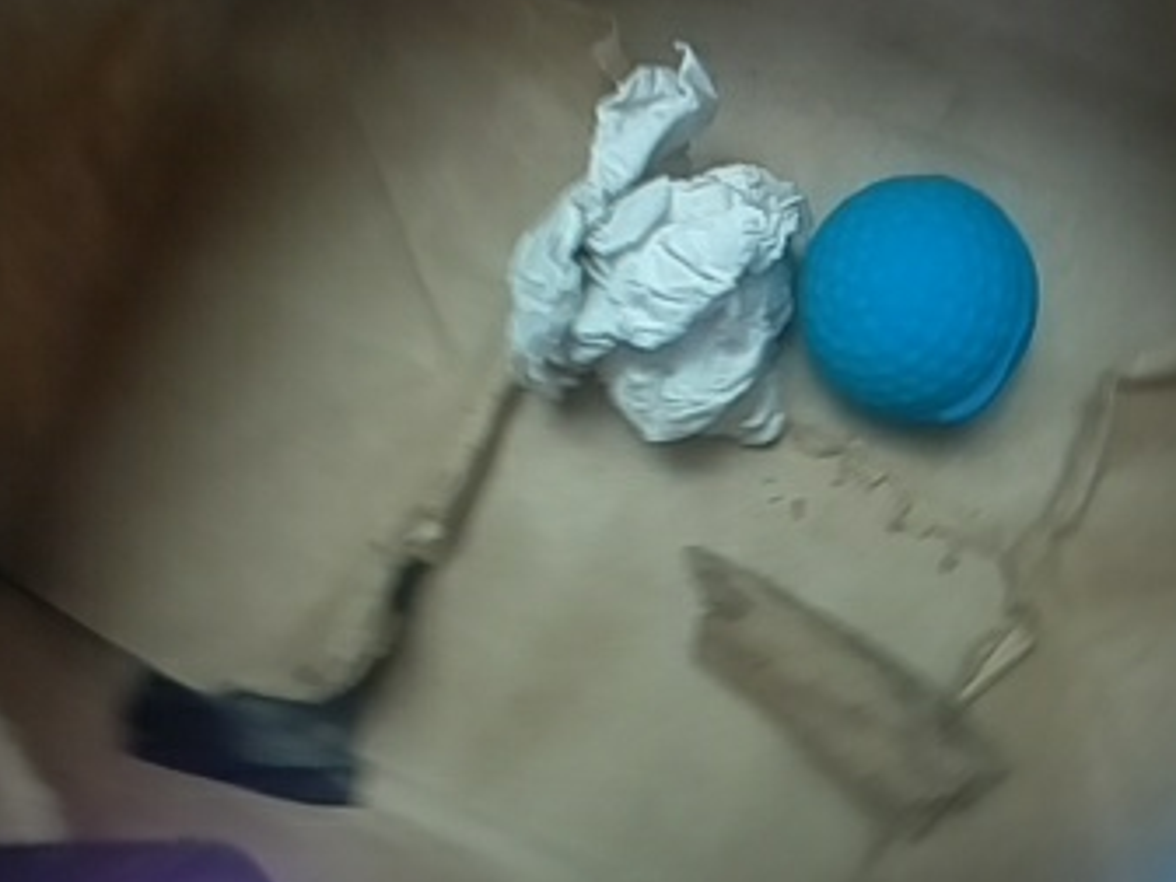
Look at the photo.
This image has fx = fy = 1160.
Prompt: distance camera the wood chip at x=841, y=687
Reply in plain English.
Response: The wood chip at x=841, y=687 appears at a camera distance of 20.2 cm.

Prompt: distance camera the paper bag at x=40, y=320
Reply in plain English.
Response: The paper bag at x=40, y=320 appears at a camera distance of 23.0 cm.

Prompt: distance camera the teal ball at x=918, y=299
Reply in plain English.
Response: The teal ball at x=918, y=299 appears at a camera distance of 18.0 cm.

